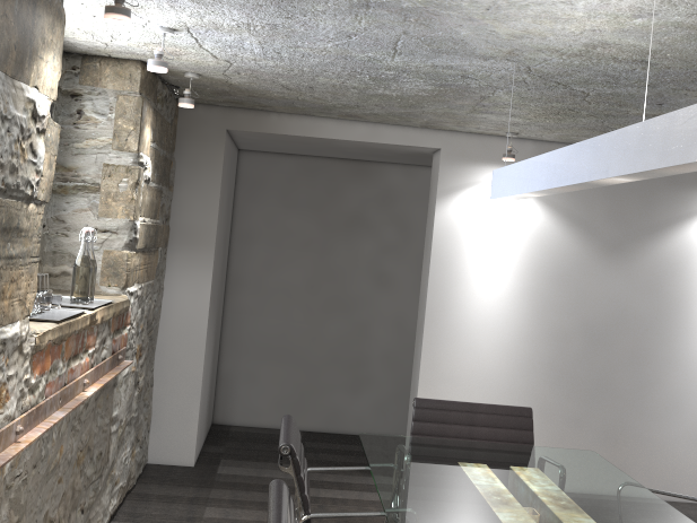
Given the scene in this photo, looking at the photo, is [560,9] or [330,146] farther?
[330,146]

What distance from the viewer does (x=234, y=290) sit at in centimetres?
736

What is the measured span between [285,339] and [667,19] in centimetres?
490

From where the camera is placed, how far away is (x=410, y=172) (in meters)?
7.41

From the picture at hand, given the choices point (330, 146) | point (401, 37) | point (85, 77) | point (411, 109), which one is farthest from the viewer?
point (330, 146)

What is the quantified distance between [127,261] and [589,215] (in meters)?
2.92

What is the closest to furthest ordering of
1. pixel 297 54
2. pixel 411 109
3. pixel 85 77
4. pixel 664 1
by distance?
pixel 664 1
pixel 297 54
pixel 85 77
pixel 411 109

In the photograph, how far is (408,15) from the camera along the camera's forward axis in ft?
10.4

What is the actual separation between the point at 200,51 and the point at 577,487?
233 cm

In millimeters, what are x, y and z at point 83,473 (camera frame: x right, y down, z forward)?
(-1044, 836, 4010)

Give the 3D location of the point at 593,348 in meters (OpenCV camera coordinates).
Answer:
(1.51, 0.54, 6.13)

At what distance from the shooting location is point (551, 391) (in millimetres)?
6124

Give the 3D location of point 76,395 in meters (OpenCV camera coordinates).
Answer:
(-0.95, 0.47, 3.54)

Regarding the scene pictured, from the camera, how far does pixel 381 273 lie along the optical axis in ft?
24.3

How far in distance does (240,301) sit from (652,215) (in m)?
3.00

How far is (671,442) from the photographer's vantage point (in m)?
6.18

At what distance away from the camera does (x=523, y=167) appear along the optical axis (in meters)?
3.26

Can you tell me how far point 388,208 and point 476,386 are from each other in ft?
5.96

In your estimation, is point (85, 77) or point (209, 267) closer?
point (85, 77)

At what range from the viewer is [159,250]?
5622mm

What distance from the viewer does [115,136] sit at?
4574mm

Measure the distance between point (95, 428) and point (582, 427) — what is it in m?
3.18

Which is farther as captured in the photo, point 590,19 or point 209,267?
point 209,267
